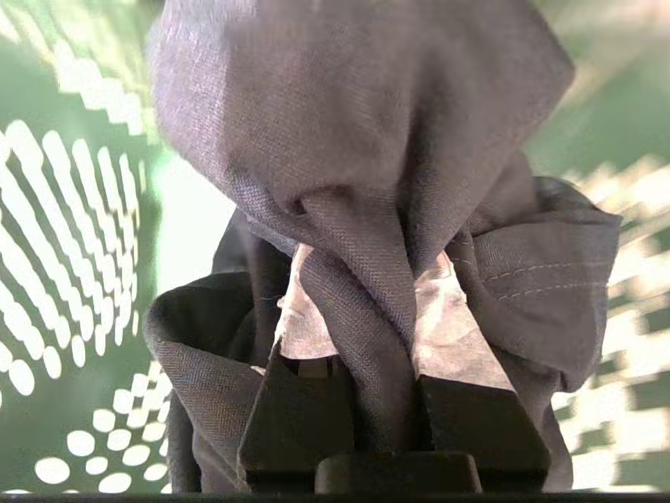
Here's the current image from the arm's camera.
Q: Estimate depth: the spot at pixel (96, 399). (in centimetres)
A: Its depth is about 36.3 centimetres.
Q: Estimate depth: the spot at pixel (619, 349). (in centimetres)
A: Its depth is about 49.2 centimetres.
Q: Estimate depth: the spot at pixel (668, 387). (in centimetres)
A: Its depth is about 49.4 centimetres.
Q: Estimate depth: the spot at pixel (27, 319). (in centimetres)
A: Its depth is about 29.6 centimetres.
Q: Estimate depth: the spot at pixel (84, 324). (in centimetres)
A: Its depth is about 35.0 centimetres.
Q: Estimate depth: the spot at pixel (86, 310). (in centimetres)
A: Its depth is about 35.0 centimetres.
